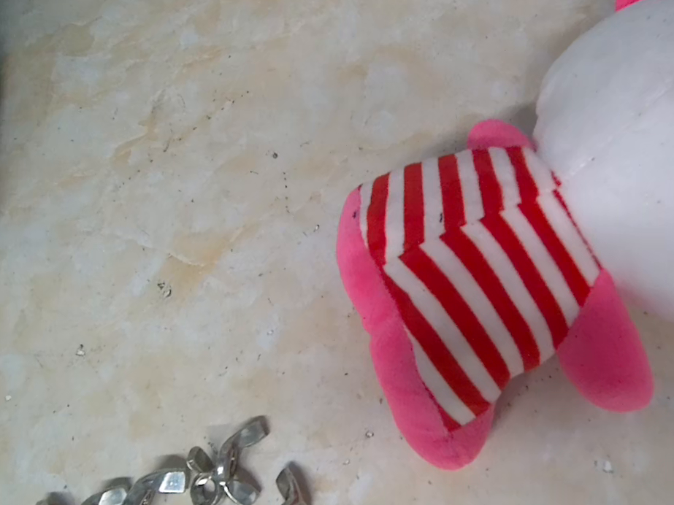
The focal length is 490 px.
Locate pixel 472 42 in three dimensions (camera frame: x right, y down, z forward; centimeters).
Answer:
(7.4, -10.3, 26.3)

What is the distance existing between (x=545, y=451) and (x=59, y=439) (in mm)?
240

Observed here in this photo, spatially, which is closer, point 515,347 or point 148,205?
point 515,347

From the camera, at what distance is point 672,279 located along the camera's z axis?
0.439 ft

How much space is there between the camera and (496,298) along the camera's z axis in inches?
5.69

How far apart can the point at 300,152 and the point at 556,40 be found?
142mm

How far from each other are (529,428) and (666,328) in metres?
0.068

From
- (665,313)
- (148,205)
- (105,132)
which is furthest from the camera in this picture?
(105,132)

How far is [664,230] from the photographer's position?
0.131 metres

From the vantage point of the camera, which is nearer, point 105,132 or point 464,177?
point 464,177

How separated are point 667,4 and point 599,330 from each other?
0.101 meters

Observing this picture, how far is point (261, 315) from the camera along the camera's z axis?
0.252 metres

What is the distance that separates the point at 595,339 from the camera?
0.148m

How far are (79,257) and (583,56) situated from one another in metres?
0.278

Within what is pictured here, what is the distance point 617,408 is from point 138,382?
0.739ft

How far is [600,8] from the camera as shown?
0.243m

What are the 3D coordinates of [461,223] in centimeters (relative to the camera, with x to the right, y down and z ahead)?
(3.9, -0.8, 14.8)

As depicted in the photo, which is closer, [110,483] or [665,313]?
[665,313]

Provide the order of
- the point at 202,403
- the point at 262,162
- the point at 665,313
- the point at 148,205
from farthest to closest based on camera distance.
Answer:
1. the point at 148,205
2. the point at 262,162
3. the point at 202,403
4. the point at 665,313

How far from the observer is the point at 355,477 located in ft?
0.673

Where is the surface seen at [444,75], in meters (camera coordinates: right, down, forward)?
(0.059, -0.086, 0.261)

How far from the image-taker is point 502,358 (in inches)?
5.86

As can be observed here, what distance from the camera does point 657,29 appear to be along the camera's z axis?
0.146 m
